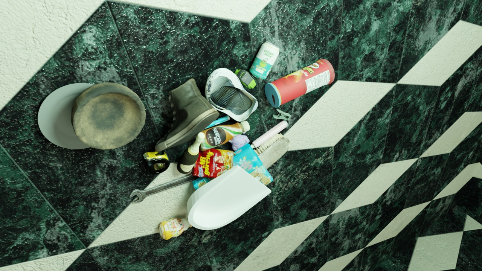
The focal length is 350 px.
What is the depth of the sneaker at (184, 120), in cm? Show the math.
Edges: (155, 150), (213, 107)
Actual span across the view ≈ 19.6 cm
Apparent span = √((213 - 155)² + (150 - 107)²) = 72 px
Depth = focal length · actual span / apparent span = 350 · 19.6 / 72 = 95.3 cm
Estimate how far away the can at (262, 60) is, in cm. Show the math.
Edges: (273, 44), (256, 77)
Actual span across the view ≈ 10.8 cm
Apparent span = √((273 - 256)² + (77 - 44)²) = 37 px
Depth = focal length · actual span / apparent span = 350 · 10.8 / 37 = 102.2 cm
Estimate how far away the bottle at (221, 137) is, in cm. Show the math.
Edges: (200, 144), (249, 129)
Actual span across the view ≈ 15.9 cm
Apparent span = √((249 - 200)² + (144 - 129)²) = 51 px
Depth = focal length · actual span / apparent span = 350 · 15.9 / 51 = 109.1 cm
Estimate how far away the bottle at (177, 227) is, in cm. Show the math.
Edges: (159, 232), (188, 222)
Actual span across the view ≈ 10.7 cm
Apparent span = √((188 - 159)² + (232 - 222)²) = 31 px
Depth = focal length · actual span / apparent span = 350 · 10.7 / 31 = 120.8 cm
